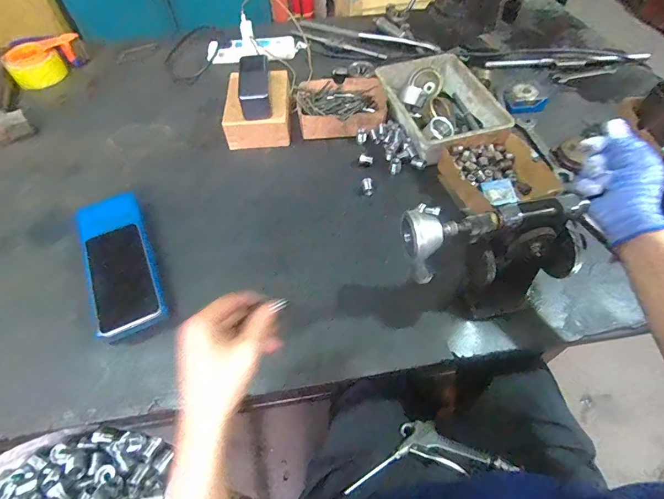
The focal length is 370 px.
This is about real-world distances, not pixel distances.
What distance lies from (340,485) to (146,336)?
33.2 centimetres

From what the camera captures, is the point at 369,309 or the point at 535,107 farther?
the point at 535,107

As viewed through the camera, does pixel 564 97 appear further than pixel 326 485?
Yes

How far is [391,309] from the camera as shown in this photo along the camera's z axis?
50.7cm

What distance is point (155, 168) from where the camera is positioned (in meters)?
0.68

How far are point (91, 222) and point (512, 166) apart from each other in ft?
2.28

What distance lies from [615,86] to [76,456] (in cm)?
122.2

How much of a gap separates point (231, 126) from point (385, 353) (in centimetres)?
49.3

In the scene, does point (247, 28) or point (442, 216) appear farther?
point (247, 28)

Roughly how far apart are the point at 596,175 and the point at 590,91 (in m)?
0.61

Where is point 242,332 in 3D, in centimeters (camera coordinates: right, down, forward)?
(-8.0, 7.4, 32.7)

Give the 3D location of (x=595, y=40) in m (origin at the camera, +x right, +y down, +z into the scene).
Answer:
(0.687, -0.544, 0.957)

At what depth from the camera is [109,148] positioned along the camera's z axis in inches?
28.61

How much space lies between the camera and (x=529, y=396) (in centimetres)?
53.9

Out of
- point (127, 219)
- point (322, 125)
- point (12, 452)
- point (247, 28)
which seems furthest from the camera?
point (247, 28)

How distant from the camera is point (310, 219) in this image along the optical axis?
59.1 centimetres

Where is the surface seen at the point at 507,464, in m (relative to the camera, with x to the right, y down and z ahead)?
(0.235, 0.288, 0.493)

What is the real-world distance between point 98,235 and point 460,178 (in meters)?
0.58

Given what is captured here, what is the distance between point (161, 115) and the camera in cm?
77.8

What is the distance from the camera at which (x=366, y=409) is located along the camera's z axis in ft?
1.84

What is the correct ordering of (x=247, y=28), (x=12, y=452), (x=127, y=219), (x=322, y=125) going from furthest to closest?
1. (x=247, y=28)
2. (x=322, y=125)
3. (x=127, y=219)
4. (x=12, y=452)

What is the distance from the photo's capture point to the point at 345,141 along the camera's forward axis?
2.351 feet

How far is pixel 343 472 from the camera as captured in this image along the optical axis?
514 millimetres
